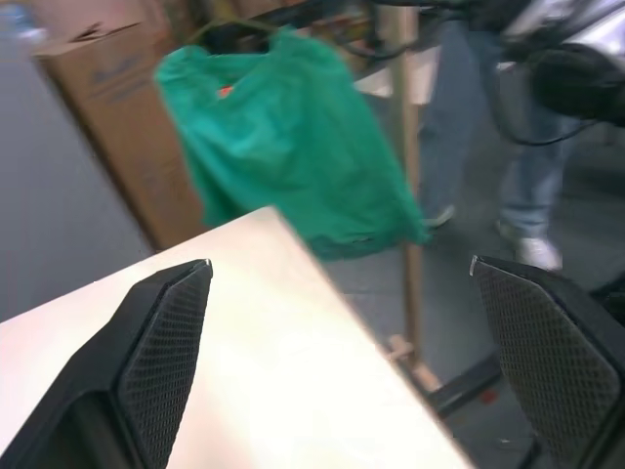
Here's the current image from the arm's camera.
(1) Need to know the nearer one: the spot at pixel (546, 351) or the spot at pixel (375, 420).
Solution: the spot at pixel (546, 351)
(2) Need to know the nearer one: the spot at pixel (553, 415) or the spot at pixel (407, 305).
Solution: the spot at pixel (553, 415)
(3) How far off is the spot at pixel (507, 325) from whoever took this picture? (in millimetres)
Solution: 88 mm
